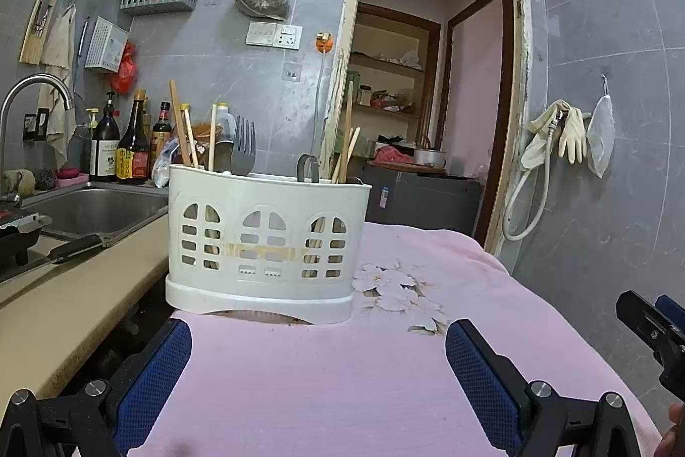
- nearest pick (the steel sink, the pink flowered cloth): the pink flowered cloth
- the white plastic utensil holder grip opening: 0.113m
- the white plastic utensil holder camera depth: 0.254m
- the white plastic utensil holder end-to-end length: 0.176m
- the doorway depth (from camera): 2.039m
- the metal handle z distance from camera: 0.309m
